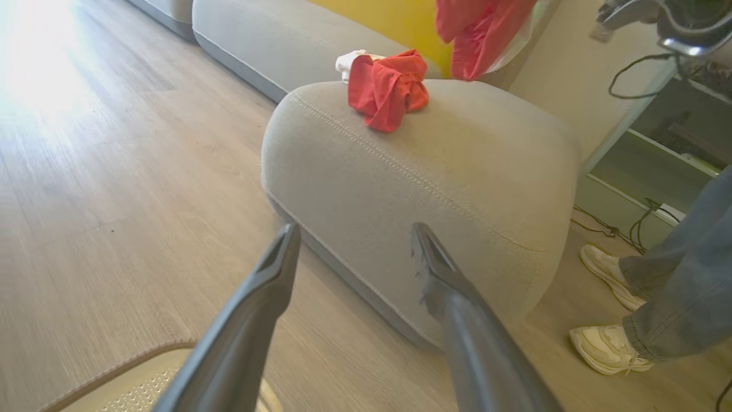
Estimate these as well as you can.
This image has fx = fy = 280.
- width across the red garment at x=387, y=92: 143 mm
